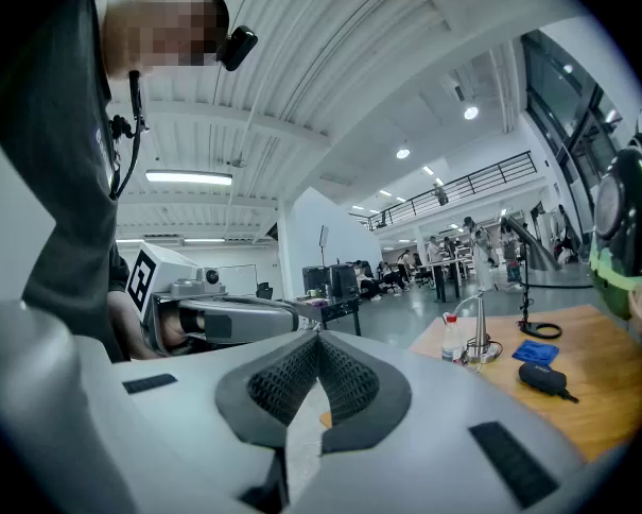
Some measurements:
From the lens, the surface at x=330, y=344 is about 0.09 metres away.
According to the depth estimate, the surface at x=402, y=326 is 2.01 metres from the camera.
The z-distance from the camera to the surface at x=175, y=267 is 0.13 metres.
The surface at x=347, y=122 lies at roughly 1.51 metres from the camera.
